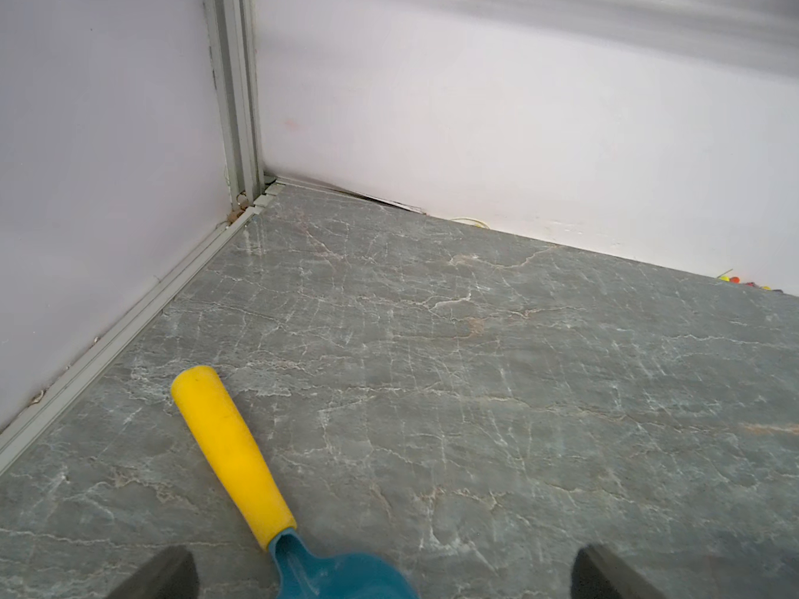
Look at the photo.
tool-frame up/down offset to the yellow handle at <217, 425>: down: 3.8 centimeters
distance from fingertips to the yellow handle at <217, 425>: 13.3 centimeters
